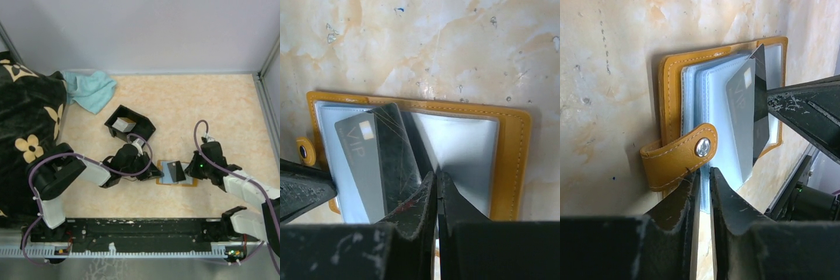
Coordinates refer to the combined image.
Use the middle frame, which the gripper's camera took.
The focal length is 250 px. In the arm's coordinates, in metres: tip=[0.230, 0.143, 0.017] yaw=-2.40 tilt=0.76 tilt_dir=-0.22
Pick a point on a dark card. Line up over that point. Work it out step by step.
Dark card: pixel (367, 157)
Where the gripper would land: (444, 172)
Offset right in the image ≈ -0.046 m
Offset up in the image ≈ 0.007 m
Image right, in the arm's axes = (cos(yaw), sin(yaw)) = (cos(-2.40), sin(-2.40)) = (-0.737, -0.675)
Image up, in the arm's axes = (-sin(yaw), cos(yaw)) = (0.675, -0.737)
Move = offset right × image right + offset up × image up = -0.046 × (-0.737, -0.675) + 0.007 × (0.675, -0.737) = (0.039, 0.026) m
Target = tip + move = (0.230, 0.143) + (0.039, 0.026) = (0.269, 0.169) m
Distance to move = √(0.039² + 0.026²) = 0.047 m
Lined up before moving (within 0.02 m)? 0.047 ≥ 0.02, so no
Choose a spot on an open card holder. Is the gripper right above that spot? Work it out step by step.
Open card holder: pixel (513, 157)
Where the gripper would land: (444, 172)
Offset right in the image ≈ 0.040 m
Offset up in the image ≈ 0.017 m
Image right, in the arm's axes = (cos(yaw), sin(yaw)) = (cos(-2.40), sin(-2.40)) = (-0.737, -0.675)
Image up, in the arm's axes = (-sin(yaw), cos(yaw)) = (0.675, -0.737)
Move = offset right × image right + offset up × image up = 0.040 × (-0.737, -0.675) + 0.017 × (0.675, -0.737) = (-0.018, -0.040) m
Target = tip + move = (0.230, 0.143) + (-0.018, -0.040) = (0.212, 0.103) m
Distance to move = √((-0.018)² + (-0.040)²) = 0.044 m
Lined up (within 0.02 m)? 0.044 ≥ 0.02, so no
